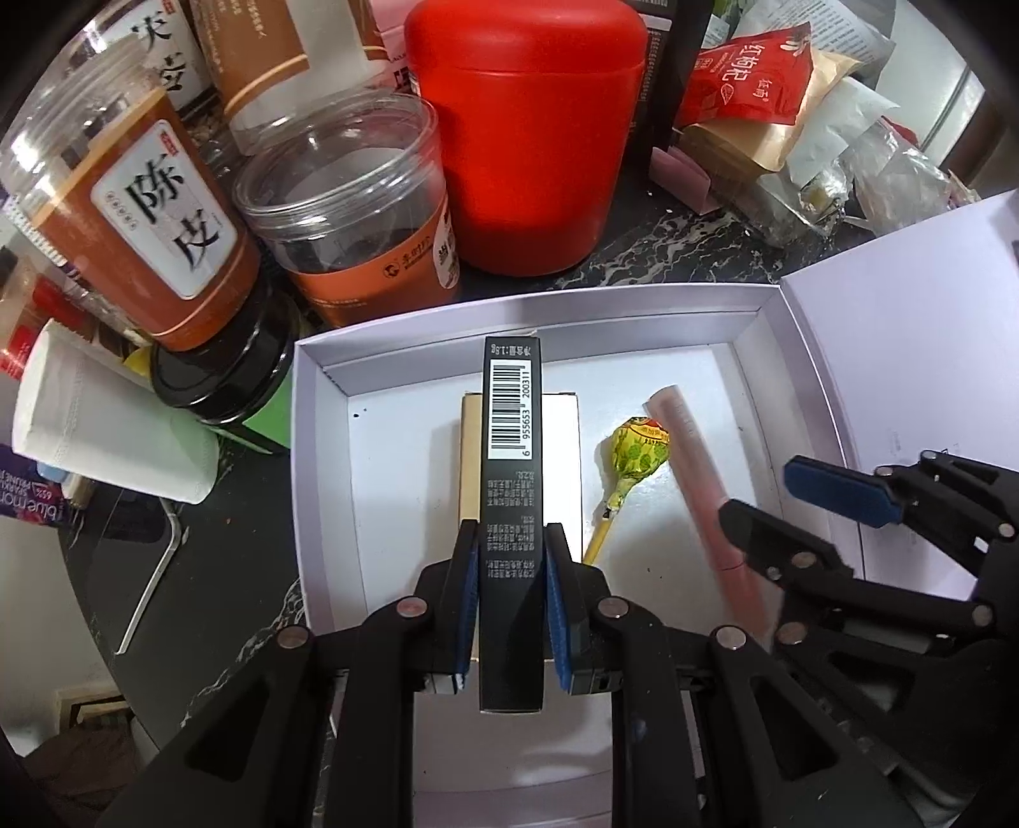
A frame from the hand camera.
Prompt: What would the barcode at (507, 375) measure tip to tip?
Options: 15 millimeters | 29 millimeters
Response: 29 millimeters

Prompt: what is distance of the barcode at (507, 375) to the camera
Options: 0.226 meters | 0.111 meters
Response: 0.111 meters

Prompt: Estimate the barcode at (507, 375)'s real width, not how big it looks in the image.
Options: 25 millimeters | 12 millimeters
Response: 12 millimeters

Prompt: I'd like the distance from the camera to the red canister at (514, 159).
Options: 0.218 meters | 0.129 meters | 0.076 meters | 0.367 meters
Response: 0.129 meters

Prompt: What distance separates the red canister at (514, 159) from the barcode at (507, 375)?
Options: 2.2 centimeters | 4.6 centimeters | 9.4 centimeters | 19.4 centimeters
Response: 9.4 centimeters

